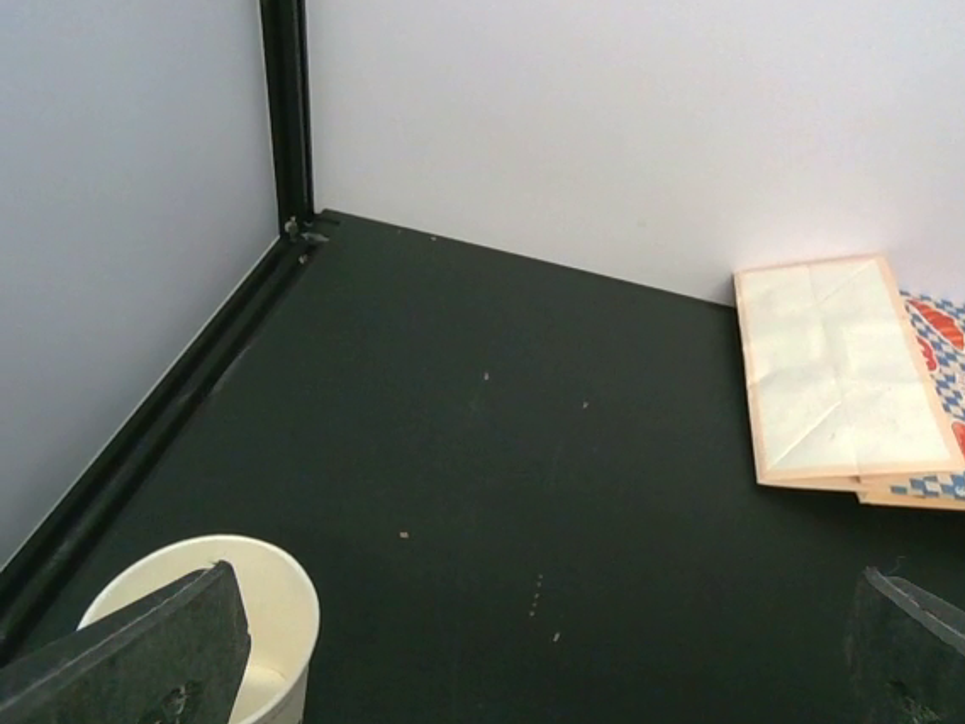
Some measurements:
How far apart are the fingertips and the unlidded cream-white paper cup? Reply in plain English. -> I'd put it at 0.244 m.
